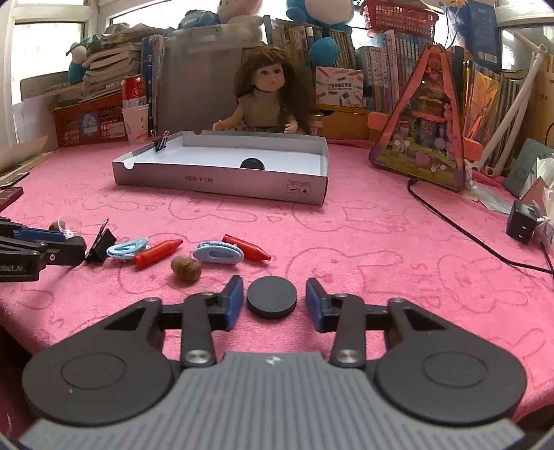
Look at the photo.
In camera coordinates, point 276,18 has a depth of 53 cm.
The distance between the camera and point 133,26 comes out to 47 cm.
distance from point 183,79 to point 276,18 is roughly 30 cm
